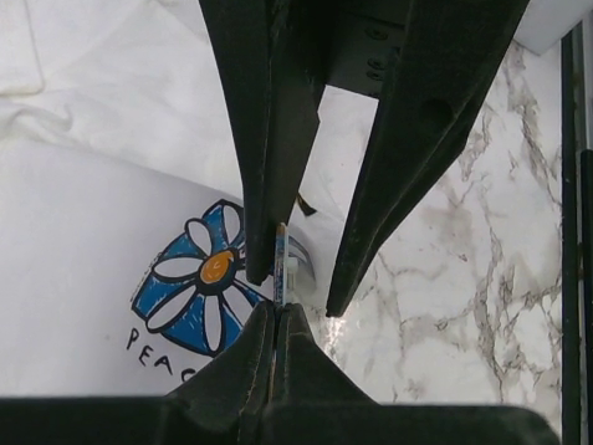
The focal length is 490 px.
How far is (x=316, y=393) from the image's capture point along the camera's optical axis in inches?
3.14

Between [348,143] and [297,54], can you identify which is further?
[348,143]

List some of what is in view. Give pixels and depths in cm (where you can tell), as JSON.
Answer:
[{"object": "garment", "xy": [50, 185], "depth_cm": 35.5}, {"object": "flower drawing", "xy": [205, 275]}]

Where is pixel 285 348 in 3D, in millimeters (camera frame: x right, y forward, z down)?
(-2, 104, 27)

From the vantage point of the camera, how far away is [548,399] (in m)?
0.405

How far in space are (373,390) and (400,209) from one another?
0.802 feet

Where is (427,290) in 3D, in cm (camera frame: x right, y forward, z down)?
(11.2, 41.2, 5.8)

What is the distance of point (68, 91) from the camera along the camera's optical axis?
0.386 meters

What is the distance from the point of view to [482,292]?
1.403 ft

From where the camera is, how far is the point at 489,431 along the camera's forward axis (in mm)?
32

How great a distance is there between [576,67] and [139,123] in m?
0.511

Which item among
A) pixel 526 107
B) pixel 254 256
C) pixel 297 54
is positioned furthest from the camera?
pixel 526 107

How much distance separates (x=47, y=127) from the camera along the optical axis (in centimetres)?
37.2

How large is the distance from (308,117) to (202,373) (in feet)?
0.332

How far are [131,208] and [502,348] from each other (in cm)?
32.8

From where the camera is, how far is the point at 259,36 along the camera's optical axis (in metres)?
0.119

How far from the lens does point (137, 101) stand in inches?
15.67

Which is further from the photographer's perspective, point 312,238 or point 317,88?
point 312,238
